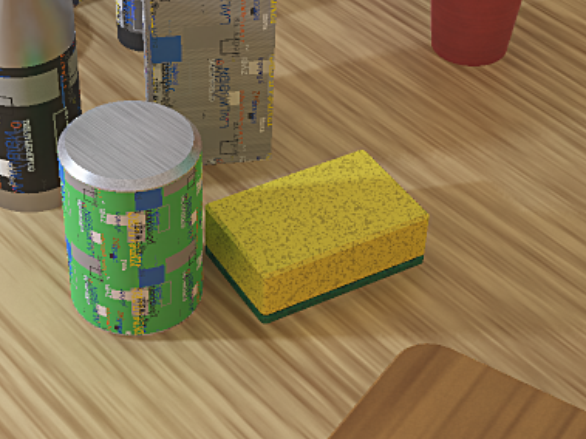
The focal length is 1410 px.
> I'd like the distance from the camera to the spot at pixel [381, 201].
80.1 cm
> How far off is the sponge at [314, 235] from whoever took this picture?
77.7 cm
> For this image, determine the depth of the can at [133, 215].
70.4 cm
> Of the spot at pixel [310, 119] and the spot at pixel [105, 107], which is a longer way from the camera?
the spot at pixel [310, 119]
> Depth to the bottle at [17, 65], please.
77.0 cm
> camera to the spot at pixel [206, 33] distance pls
81.5 cm
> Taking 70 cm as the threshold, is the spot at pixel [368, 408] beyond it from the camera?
no
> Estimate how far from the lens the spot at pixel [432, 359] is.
42.6 cm
